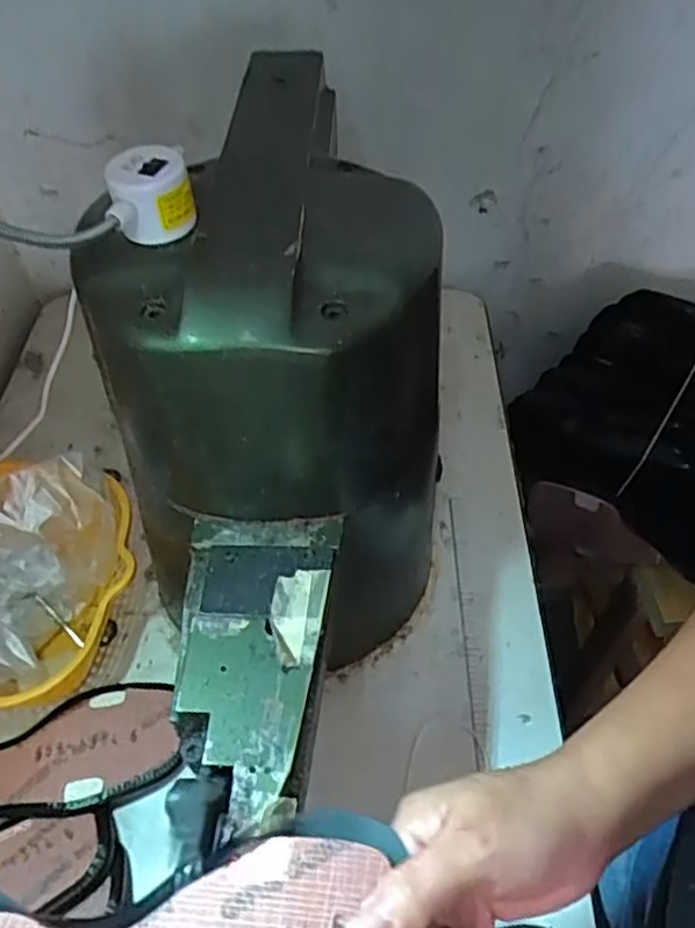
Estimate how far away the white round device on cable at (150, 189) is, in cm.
36.0
